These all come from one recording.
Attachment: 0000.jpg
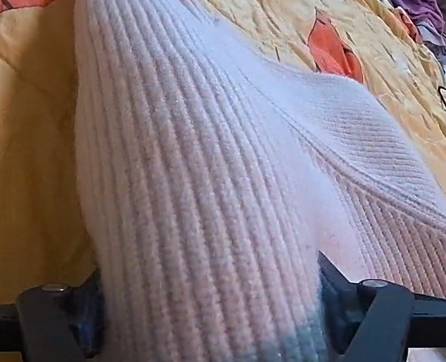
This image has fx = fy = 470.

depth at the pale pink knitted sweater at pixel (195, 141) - 126 millimetres
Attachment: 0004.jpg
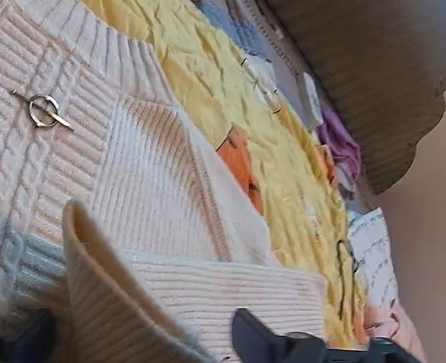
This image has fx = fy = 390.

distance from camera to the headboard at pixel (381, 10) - 1258 millimetres
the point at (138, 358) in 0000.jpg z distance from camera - 101 millimetres
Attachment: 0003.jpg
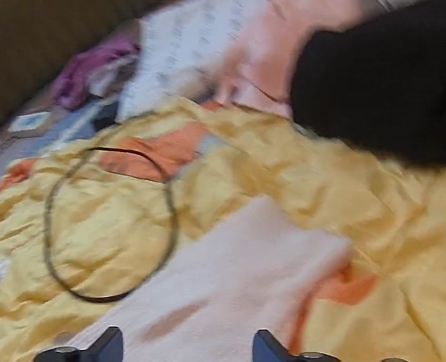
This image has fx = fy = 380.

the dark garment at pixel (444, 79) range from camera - 195 millimetres
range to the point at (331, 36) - 285 millimetres
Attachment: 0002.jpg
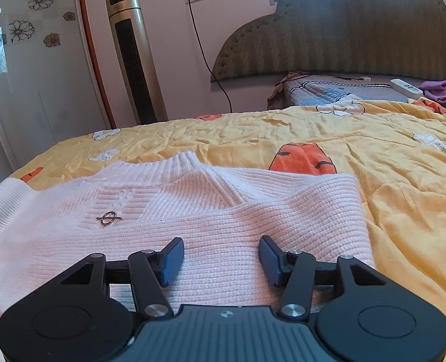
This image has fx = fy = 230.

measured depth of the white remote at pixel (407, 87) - 613 millimetres
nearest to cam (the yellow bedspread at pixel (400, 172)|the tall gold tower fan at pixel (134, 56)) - the yellow bedspread
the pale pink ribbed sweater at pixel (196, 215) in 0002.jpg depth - 196 millimetres
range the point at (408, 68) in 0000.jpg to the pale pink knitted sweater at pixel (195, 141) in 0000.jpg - 688 millimetres
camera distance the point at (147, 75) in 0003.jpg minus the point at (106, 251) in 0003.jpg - 352 millimetres
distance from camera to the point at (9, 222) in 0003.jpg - 410 millimetres
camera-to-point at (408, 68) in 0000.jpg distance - 715 millimetres
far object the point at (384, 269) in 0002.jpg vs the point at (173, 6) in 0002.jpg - the point at (173, 6) in 0002.jpg
